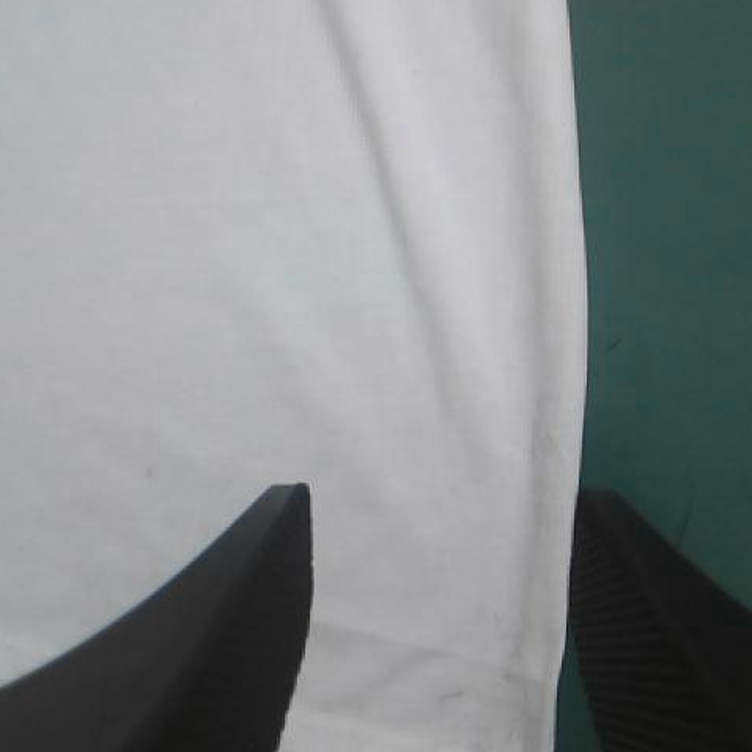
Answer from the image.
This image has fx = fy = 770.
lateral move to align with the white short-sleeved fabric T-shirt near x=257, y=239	0.078 m to the left
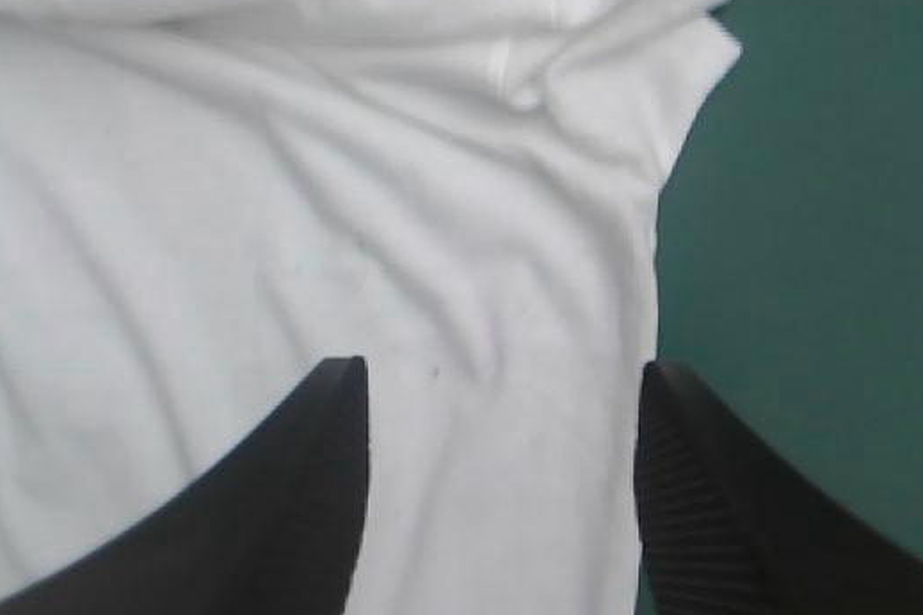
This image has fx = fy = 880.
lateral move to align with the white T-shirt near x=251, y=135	0.093 m to the left
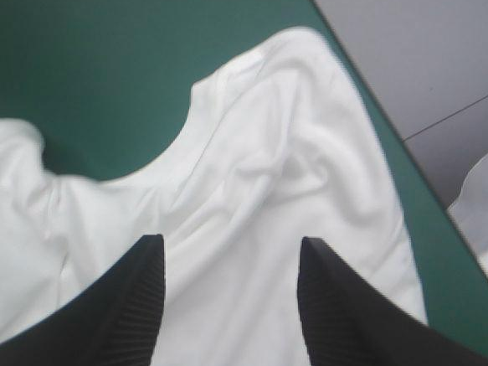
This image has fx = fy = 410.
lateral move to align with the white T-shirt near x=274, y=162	0.031 m to the right
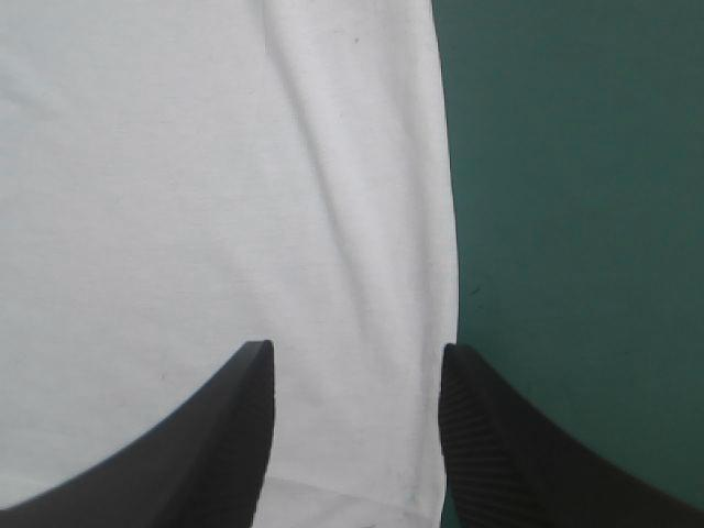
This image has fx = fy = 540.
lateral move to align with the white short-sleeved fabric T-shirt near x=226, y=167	0.086 m to the left
